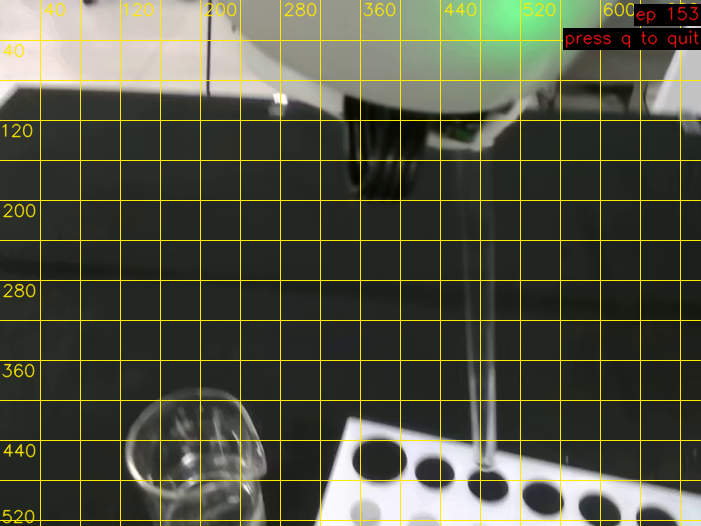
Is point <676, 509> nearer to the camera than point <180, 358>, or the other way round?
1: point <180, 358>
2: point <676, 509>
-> 2
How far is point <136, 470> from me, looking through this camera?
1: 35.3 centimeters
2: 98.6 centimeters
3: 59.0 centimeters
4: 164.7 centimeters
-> 1
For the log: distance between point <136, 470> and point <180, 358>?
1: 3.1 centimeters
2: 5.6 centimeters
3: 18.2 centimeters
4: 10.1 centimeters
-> 3
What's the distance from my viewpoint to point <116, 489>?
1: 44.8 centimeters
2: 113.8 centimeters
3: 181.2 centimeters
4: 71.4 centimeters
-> 1
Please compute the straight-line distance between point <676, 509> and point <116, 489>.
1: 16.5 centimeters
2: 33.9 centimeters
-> 2
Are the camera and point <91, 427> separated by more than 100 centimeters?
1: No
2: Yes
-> 1
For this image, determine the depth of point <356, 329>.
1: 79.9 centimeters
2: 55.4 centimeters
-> 2
